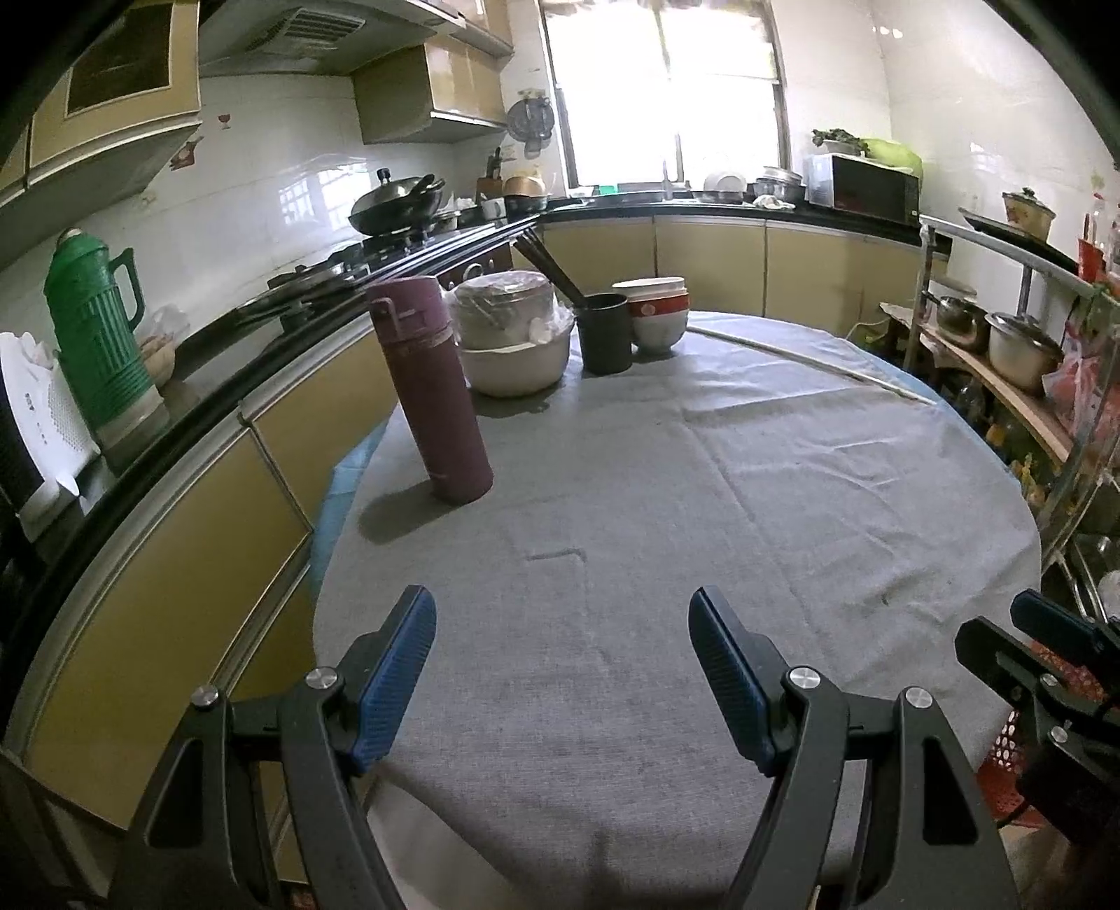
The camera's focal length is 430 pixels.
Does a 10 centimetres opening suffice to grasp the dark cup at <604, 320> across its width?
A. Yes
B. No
A. Yes
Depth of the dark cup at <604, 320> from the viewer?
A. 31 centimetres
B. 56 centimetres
B. 56 centimetres
